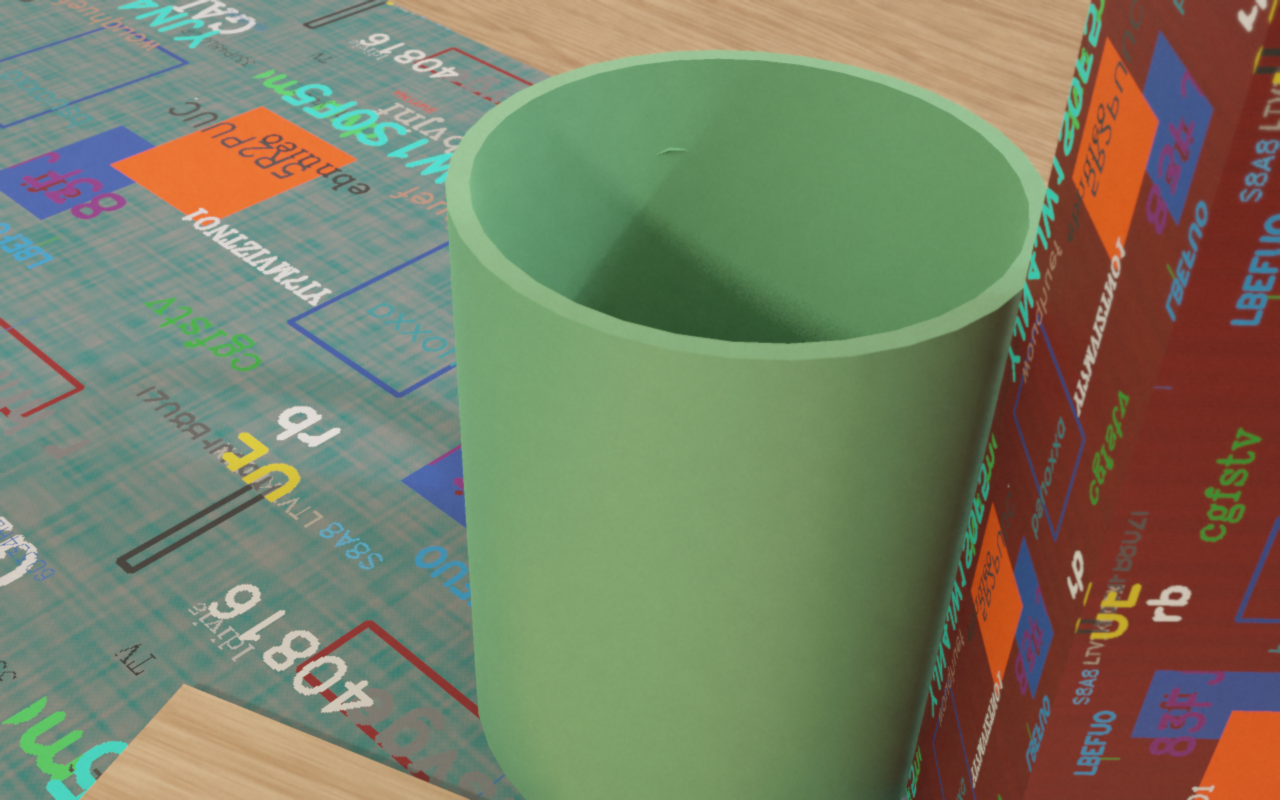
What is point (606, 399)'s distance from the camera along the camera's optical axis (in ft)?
0.537

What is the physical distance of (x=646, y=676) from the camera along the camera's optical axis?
18.9 centimetres

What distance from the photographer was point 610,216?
0.224 m

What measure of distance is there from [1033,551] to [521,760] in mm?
94

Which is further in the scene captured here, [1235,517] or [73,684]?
[73,684]

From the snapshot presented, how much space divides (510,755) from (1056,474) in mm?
106

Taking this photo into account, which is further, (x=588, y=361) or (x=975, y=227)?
(x=975, y=227)

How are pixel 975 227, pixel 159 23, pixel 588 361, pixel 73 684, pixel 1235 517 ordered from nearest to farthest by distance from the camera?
pixel 1235 517, pixel 588 361, pixel 975 227, pixel 73 684, pixel 159 23

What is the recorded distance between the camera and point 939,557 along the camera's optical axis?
18.8 centimetres

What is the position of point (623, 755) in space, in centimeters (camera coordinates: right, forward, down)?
(-0.2, 20.1, 5.0)

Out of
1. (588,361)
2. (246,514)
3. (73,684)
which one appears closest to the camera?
(588,361)

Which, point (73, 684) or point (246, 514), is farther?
point (246, 514)

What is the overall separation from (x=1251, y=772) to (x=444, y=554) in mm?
149

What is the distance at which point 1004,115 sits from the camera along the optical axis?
1904mm

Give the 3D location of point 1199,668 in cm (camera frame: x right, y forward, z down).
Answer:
(5.8, 14.8, 2.8)

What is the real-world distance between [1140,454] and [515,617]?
0.097 meters

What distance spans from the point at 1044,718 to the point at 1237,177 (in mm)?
67

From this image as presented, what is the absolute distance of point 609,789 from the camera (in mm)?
207

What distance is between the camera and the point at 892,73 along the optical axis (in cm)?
199.3

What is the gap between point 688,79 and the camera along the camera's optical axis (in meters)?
0.214

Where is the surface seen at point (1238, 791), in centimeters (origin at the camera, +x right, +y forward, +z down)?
(6.7, 16.1, 4.4)

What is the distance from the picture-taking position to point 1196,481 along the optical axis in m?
0.132
